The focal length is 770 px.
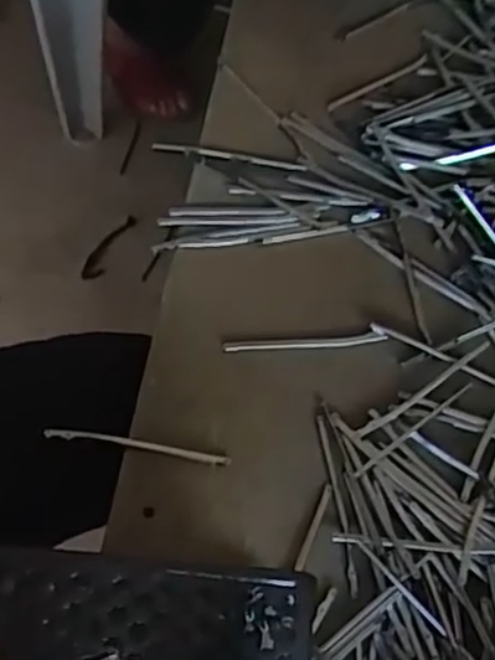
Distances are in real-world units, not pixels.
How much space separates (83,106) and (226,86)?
663 millimetres

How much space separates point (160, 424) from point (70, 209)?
747 millimetres

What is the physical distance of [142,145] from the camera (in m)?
1.143

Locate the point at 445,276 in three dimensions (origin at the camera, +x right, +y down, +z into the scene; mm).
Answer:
(128, -34, 501)

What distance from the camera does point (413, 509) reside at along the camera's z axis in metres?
0.429

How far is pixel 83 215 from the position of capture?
1.117 meters

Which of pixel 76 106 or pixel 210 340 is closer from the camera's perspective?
pixel 210 340

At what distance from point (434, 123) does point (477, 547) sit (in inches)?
11.43

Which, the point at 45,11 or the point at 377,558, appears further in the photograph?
the point at 45,11

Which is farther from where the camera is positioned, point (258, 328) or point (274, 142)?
point (274, 142)

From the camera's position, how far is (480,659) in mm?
387

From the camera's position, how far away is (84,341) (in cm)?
49.7

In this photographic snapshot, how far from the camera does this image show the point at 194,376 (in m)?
0.455

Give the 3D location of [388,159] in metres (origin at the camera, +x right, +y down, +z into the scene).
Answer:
(0.095, -0.114, 0.532)

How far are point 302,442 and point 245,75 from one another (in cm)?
28.0

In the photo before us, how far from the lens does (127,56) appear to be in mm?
1118

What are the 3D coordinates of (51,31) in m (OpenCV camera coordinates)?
(-0.258, -0.390, 1.048)

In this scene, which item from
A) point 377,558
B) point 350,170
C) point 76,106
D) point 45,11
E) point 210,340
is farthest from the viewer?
point 76,106

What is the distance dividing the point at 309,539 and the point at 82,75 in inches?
33.96

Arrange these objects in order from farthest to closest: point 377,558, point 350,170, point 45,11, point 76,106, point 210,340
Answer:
point 76,106 → point 45,11 → point 350,170 → point 210,340 → point 377,558

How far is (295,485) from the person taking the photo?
1.421 feet

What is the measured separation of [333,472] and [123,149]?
0.852 metres

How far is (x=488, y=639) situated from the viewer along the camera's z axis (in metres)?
0.394
